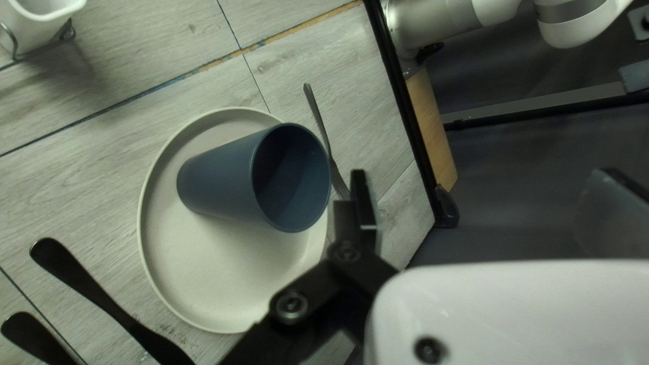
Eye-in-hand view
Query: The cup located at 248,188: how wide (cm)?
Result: 8
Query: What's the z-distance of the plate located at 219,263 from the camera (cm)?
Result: 41
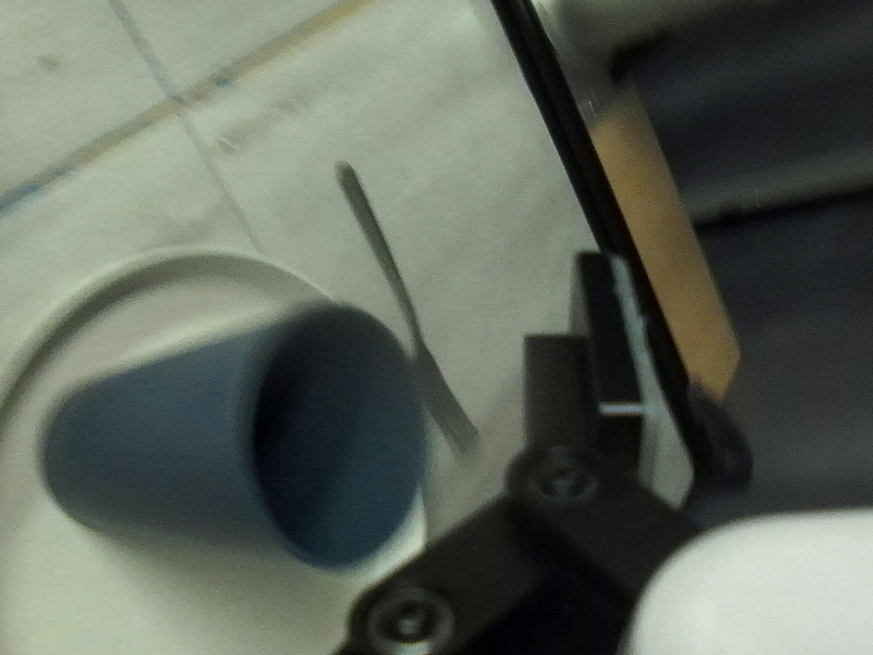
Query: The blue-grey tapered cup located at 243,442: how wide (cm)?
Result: 7
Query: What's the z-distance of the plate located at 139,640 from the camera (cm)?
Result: 43
